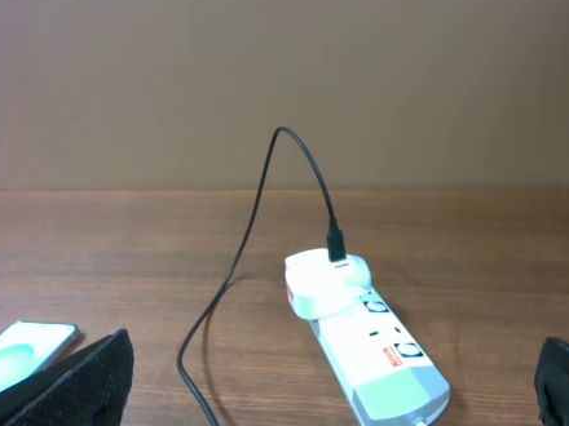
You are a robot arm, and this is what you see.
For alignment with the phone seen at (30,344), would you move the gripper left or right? From what I can see, left.
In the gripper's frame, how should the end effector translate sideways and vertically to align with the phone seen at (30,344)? Move 26.0 centimeters left and 18.5 centimeters down.
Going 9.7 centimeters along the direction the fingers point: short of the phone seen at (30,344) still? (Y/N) Y
